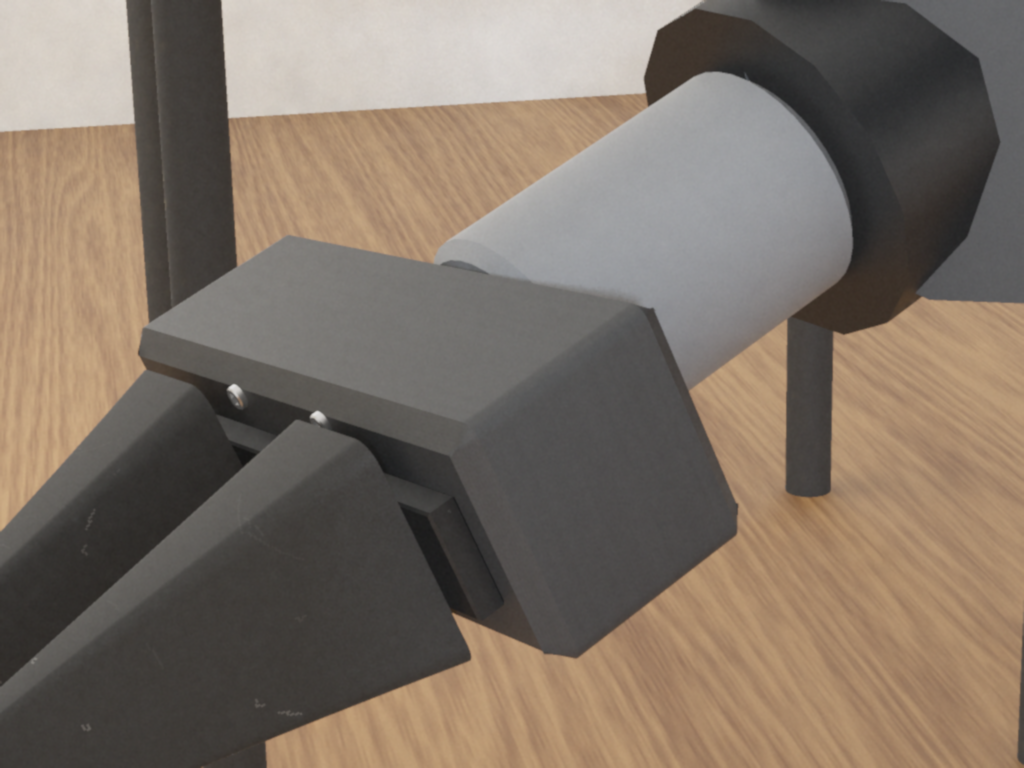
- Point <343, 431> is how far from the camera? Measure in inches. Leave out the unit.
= 17.4
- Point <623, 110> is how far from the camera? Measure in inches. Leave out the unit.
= 104.4
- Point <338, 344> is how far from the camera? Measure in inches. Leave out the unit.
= 18.1
